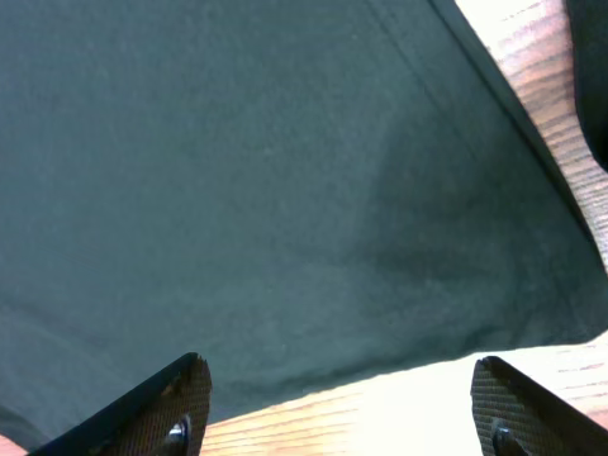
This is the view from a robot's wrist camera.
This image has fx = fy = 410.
Input: How should I move — left/right, up/down — so the gripper aims at the black garment located at column 251, row 185 in cm? Count right and up as positive.
Output: -4.5, +0.4
Input: fingertips to the black garment located at column 251, row 185, forward component along the tool axis only in cm?
Output: 12.4
